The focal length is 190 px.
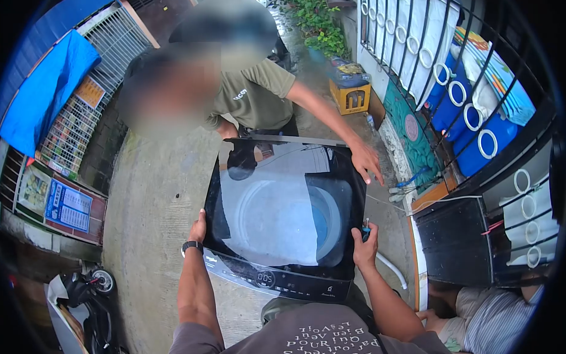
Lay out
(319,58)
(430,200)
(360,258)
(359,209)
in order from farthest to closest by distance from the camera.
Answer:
(319,58), (430,200), (359,209), (360,258)

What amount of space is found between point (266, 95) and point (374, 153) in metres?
0.408

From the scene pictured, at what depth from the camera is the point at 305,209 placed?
545 millimetres

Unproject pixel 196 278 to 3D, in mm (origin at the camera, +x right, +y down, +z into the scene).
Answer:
(-217, 258, 387)

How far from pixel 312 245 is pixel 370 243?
0.543ft

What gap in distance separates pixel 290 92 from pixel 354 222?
421 mm

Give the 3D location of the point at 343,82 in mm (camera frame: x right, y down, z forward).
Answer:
(491, -758, 1322)

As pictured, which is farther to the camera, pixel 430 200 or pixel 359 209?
pixel 430 200

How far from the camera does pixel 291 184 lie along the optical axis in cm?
58.7

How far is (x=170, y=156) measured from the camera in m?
2.038

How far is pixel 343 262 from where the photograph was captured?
0.475 metres

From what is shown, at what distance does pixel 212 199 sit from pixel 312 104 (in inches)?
17.82

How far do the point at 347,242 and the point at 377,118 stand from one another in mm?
1370

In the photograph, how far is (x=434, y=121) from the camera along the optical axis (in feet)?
1.960

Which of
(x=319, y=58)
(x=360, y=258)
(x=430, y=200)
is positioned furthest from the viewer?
(x=319, y=58)

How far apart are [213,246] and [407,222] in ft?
4.300

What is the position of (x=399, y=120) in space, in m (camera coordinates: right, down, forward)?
(0.957, -0.457, 1.273)

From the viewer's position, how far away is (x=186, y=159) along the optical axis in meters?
1.951

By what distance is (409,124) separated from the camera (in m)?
1.129

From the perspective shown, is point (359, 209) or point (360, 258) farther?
point (359, 209)

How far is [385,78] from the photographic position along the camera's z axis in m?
1.284

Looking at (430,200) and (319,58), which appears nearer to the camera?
(430,200)

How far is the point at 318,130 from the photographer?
5.526 ft
